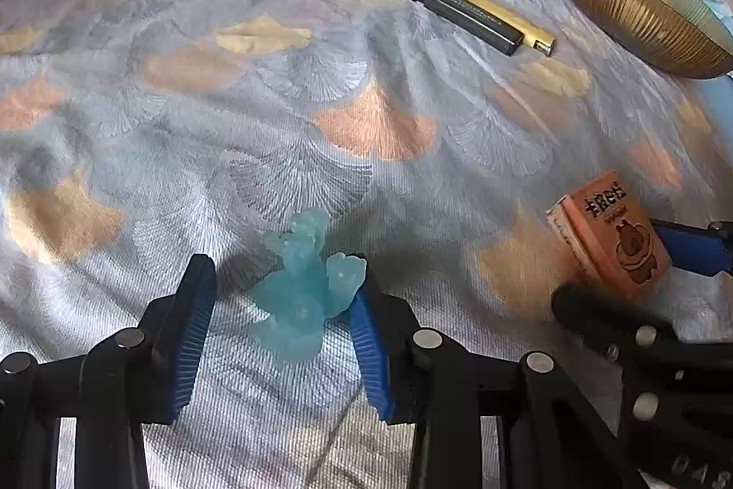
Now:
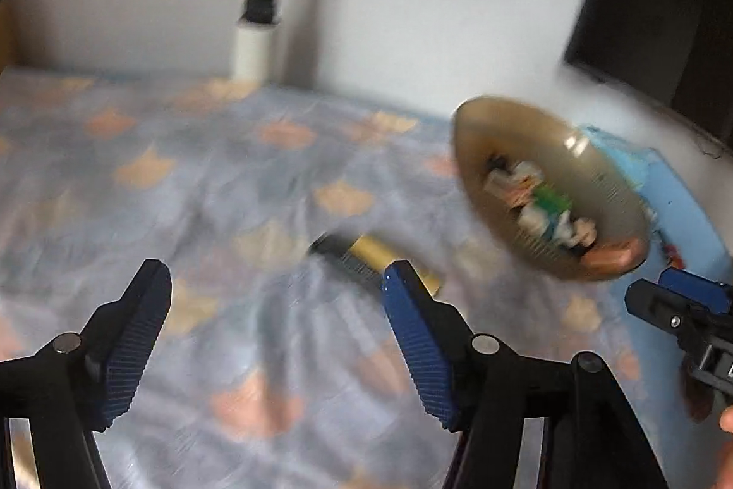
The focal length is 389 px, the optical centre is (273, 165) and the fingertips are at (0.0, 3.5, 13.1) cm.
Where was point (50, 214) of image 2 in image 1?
out of view
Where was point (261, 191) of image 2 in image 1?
out of view
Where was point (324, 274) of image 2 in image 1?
[431, 16]
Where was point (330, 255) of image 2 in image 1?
[433, 0]
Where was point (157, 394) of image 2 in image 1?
[240, 113]
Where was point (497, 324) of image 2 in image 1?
[619, 91]
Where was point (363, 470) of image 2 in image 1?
[526, 212]
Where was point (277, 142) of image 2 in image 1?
out of view
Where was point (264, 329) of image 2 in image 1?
[374, 49]
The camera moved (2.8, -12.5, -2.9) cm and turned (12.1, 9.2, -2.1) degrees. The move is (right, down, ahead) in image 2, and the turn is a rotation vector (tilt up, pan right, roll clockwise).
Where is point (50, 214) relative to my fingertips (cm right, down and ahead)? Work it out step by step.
Same point in image 1: out of view, so can't triangulate
Depth ≈ 28.8 cm
Right of the camera ≈ -18.7 cm
Down from the camera ≈ 4.1 cm
Offset = (right, down, depth) - fingertips = (-18.7, 4.1, 28.8) - (0.0, 3.5, 13.1) = (-18.7, 0.6, 15.7) cm
If I closed now, would that point be between the fingertips? no
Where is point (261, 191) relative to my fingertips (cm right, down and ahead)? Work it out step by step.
Same point in image 1: out of view, so can't triangulate
Depth ≈ 33.1 cm
Right of the camera = (x - centre x) * depth / focal length = (261 - 273) * 33.1 / 389 = -1.0 cm
Down from the camera = (y - centre y) * depth / focal length = (191 - 165) * 33.1 / 389 = 2.2 cm
Offset = (right, down, depth) - fingertips = (-1.0, 2.2, 33.1) - (0.0, 3.5, 13.1) = (-1.0, -1.3, 20.0) cm
If I closed now, would that point be between the fingertips? no
